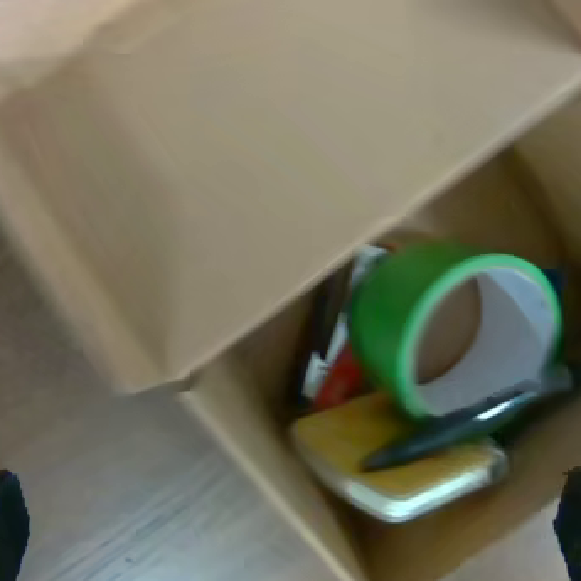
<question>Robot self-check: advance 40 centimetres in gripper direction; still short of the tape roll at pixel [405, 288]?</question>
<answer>nope</answer>
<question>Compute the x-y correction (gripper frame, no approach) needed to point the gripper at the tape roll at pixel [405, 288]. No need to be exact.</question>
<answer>right: 5 centimetres, down: 3 centimetres</answer>
